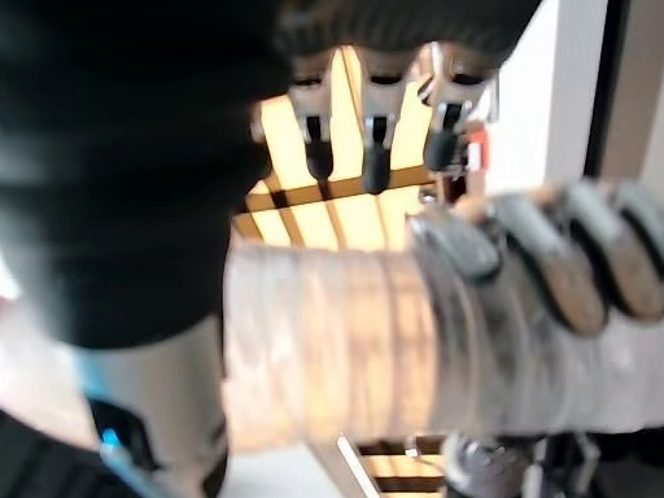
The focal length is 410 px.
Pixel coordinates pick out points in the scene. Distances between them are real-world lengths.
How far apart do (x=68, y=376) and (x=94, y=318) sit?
92 mm

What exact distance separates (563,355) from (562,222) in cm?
4.5

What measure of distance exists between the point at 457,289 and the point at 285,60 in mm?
97

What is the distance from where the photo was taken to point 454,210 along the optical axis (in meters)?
0.157

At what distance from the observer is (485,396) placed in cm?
13.6

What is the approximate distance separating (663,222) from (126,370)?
169mm

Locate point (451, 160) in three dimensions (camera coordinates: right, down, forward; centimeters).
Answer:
(4.8, -3.6, 17.0)

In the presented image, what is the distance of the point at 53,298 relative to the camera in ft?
0.207

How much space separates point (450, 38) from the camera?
0.082 m

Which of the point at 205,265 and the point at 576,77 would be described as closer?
the point at 205,265

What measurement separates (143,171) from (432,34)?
0.057 metres

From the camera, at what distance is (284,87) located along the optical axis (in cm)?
6.4

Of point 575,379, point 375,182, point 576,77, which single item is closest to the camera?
point 575,379

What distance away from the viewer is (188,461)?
9.5cm

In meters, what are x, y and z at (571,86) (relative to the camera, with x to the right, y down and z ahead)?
(0.284, -0.192, 0.513)

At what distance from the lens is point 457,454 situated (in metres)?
0.316

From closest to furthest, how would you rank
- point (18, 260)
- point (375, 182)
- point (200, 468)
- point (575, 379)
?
point (18, 260), point (200, 468), point (575, 379), point (375, 182)

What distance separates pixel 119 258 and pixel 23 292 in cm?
1.9

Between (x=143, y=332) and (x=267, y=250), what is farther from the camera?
(x=267, y=250)

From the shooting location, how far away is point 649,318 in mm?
139

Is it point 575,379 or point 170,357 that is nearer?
point 170,357

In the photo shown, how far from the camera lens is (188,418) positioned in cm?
8.7

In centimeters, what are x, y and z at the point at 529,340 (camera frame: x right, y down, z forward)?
(6.5, 3.0, 13.5)
